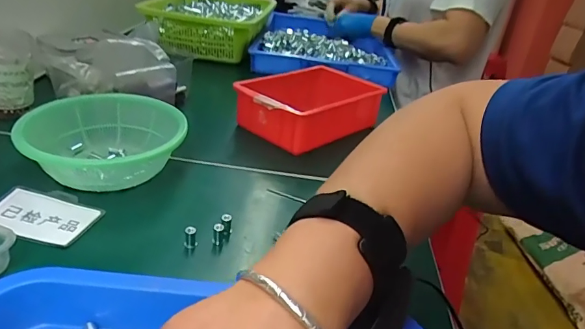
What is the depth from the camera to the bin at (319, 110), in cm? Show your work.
Edge pixels: (237, 120), (387, 90)
Real size across the line of sight ≈ 22.2 cm
Apparent size = √((387 − 237)² + (120 − 90)²) = 153 px
Focal length ≈ 440 px
Depth = focal length × real size / apparent size = 440 × 22.2 / 153 = 63.8 cm
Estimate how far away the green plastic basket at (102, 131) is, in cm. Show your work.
Edge pixels: (11, 137), (185, 137)
Real size across the line of sight ≈ 19.1 cm
Apparent size = 185 − 11 = 174 px
Depth = focal length × real size / apparent size = 440 × 19.1 / 174 = 48.3 cm
